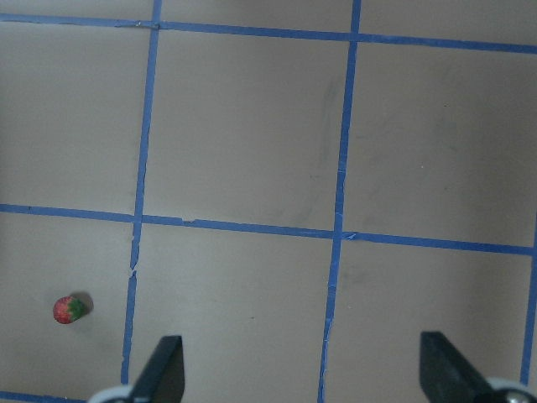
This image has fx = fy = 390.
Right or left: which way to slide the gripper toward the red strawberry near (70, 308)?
Left for the red strawberry near (70, 308).
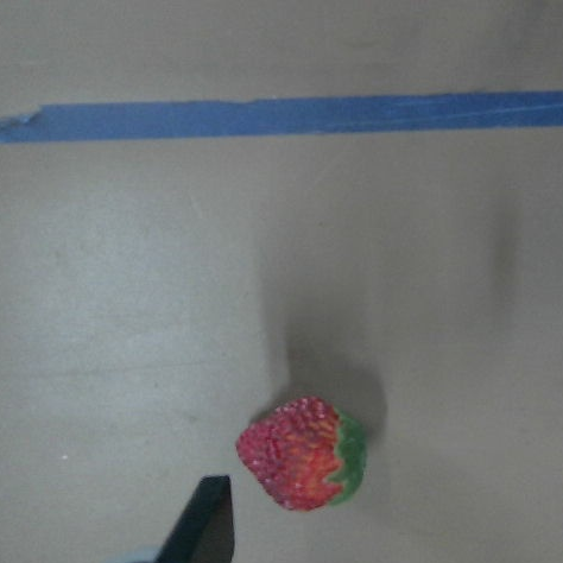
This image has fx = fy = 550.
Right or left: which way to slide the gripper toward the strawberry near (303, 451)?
Left for the strawberry near (303, 451).
